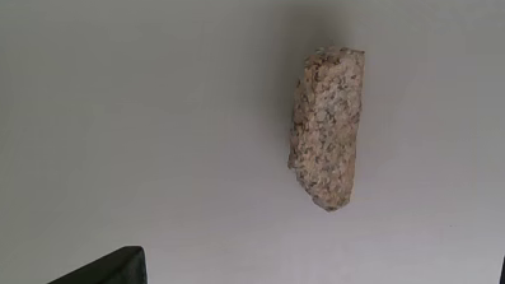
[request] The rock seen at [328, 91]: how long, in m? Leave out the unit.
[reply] 0.061
